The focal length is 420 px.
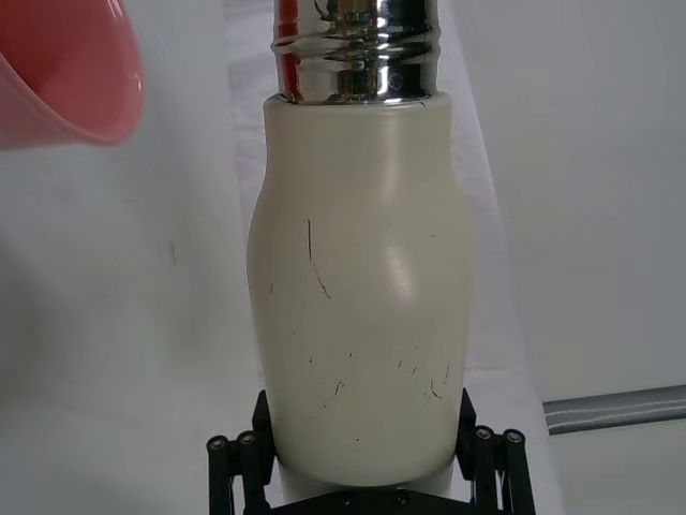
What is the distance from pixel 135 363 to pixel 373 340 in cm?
19.2

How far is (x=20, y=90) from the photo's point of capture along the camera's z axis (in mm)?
89

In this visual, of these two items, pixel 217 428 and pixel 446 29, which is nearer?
pixel 217 428

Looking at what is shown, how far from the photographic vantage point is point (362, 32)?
0.09 m

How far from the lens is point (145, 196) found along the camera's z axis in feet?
0.94

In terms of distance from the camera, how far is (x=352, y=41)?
0.303ft

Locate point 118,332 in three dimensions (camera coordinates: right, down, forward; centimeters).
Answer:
(-12.8, 3.8, 23.6)

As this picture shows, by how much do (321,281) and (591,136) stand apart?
649 mm

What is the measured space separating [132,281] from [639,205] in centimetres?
68.6

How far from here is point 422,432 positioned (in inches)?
5.24

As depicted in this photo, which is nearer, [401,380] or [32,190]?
[401,380]

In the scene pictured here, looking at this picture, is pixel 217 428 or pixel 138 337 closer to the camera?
pixel 138 337

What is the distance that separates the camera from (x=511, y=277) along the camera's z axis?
0.50 m

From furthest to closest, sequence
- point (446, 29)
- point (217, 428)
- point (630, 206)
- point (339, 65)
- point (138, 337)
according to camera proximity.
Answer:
point (630, 206)
point (446, 29)
point (217, 428)
point (138, 337)
point (339, 65)

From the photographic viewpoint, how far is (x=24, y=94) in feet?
0.29

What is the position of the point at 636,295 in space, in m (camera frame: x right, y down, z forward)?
(0.445, 0.048, 0.641)

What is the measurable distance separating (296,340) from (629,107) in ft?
2.28

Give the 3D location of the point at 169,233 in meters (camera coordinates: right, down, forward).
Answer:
(-0.131, -0.023, 0.313)

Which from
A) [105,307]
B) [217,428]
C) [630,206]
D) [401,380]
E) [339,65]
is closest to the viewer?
[339,65]

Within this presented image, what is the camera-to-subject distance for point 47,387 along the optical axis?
0.18 m

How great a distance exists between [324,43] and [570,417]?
2.376 feet

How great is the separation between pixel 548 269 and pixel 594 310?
0.315 feet

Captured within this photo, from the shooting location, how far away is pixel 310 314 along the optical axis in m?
0.11
